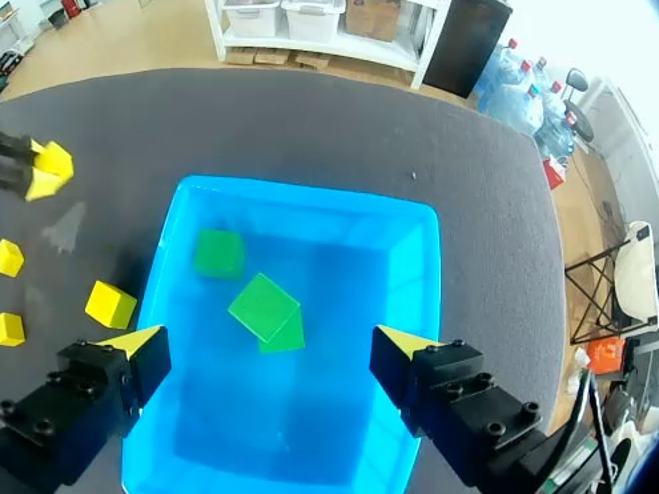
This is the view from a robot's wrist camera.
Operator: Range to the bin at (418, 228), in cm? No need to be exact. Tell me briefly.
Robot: The estimated depth of the bin at (418, 228) from the camera is 18 centimeters.
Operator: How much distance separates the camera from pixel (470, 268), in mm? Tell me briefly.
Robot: In camera coordinates, pixel (470, 268) has a depth of 241 millimeters.
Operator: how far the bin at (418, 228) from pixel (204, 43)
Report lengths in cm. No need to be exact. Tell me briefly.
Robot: The distance of the bin at (418, 228) from pixel (204, 43) is about 194 centimeters.
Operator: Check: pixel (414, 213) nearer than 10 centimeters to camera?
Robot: no
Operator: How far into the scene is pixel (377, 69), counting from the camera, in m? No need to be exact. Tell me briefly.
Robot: The camera sees pixel (377, 69) at a depth of 1.31 meters.
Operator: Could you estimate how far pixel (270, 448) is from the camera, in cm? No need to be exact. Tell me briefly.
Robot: The z-distance from the camera to pixel (270, 448) is 17 centimeters.
